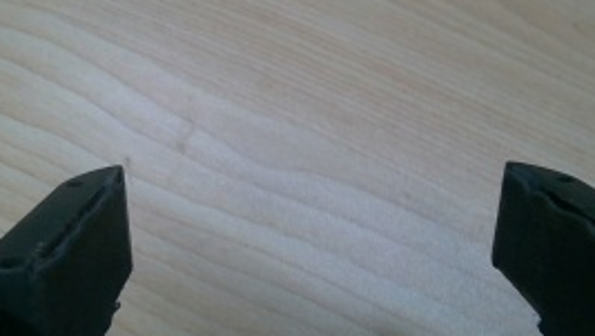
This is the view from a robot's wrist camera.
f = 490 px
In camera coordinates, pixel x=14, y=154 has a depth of 14.8 cm.
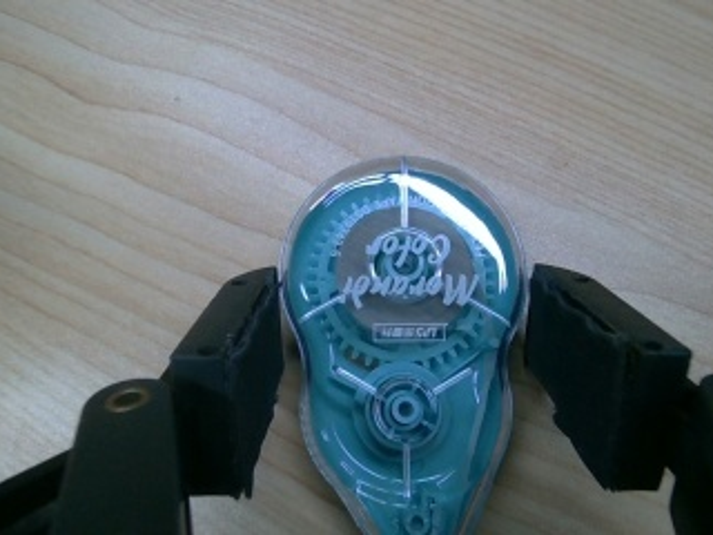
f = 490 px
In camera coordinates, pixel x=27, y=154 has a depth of 12.5 cm.
